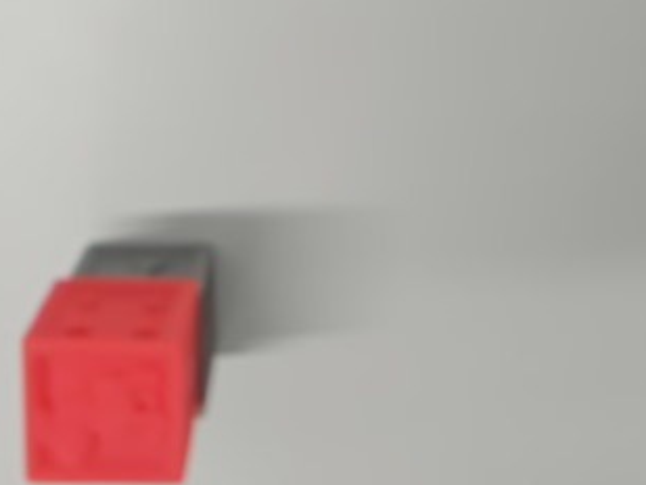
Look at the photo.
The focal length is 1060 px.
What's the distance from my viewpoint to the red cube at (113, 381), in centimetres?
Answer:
about 36 centimetres
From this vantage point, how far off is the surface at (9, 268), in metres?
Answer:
about 0.46 metres
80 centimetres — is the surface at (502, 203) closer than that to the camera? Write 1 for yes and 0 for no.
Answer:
1
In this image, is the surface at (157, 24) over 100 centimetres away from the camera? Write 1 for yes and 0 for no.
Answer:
0
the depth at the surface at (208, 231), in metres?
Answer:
about 0.45 metres
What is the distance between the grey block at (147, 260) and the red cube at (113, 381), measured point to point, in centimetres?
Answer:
about 9 centimetres
